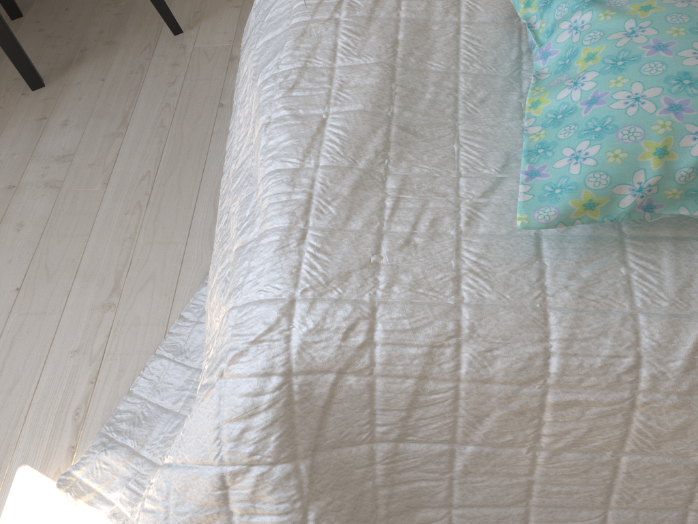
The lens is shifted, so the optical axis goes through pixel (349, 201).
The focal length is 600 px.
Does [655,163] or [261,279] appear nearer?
[655,163]

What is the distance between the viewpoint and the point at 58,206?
1371 mm

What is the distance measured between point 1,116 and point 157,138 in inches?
18.1

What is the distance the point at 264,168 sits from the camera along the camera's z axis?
0.72 metres

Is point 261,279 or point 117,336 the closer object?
point 261,279

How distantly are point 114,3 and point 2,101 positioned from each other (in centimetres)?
46

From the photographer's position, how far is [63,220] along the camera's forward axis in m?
1.35

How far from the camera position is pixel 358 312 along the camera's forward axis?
0.58 m

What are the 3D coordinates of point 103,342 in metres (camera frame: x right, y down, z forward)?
(-0.47, 0.27, 1.15)

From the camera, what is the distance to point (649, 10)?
2.01ft

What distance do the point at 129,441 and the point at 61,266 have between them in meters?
0.44

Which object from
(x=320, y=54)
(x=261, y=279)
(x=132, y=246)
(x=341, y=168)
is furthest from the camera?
(x=132, y=246)

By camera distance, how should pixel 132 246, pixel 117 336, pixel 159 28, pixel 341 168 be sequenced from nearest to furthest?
pixel 341 168, pixel 117 336, pixel 132 246, pixel 159 28

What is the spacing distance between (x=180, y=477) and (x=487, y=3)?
2.25 ft

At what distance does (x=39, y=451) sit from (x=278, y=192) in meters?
0.73

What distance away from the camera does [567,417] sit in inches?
22.5

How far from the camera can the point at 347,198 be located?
66cm

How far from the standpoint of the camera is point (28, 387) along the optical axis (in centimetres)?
112

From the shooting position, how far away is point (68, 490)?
95 cm

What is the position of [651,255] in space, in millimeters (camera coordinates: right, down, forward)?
(298, 53, 593)

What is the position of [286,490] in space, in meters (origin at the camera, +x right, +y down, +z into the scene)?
(-0.06, 0.28, 0.58)

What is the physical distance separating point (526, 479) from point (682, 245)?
284 millimetres

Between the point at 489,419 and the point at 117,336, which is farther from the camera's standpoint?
the point at 117,336
